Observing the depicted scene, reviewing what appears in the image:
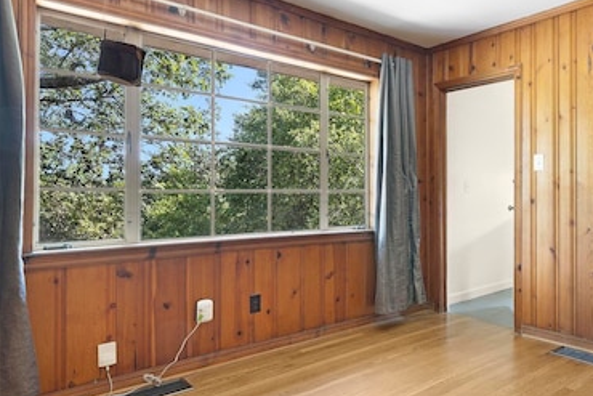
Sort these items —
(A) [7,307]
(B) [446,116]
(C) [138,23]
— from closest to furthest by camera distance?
(A) [7,307] < (C) [138,23] < (B) [446,116]

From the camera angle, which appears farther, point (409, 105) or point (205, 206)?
point (409, 105)

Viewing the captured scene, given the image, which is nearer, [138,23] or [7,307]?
[7,307]

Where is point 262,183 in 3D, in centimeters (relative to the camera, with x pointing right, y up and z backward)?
(-21, 10, -327)

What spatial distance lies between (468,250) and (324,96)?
2186mm

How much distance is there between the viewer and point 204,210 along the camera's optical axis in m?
3.05

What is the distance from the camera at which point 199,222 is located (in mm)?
3038

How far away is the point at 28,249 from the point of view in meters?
2.49

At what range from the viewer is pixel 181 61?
3.04 meters

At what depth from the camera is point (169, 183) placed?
294cm

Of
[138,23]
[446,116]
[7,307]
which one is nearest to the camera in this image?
[7,307]

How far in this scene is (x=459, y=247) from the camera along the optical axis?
4248 millimetres

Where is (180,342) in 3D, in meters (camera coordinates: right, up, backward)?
(-0.67, -0.88, -2.86)

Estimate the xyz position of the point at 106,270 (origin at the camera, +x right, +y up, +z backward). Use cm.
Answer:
(-99, -40, -266)

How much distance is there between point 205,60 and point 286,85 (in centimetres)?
60

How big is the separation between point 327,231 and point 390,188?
2.08ft

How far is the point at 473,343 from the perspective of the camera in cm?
306

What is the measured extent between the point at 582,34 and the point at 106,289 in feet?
11.2

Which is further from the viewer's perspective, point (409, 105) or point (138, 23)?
point (409, 105)

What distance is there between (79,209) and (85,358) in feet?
2.61

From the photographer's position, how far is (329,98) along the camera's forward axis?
3649 mm

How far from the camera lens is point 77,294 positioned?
8.46 feet

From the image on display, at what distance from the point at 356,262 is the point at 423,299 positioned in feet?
2.38
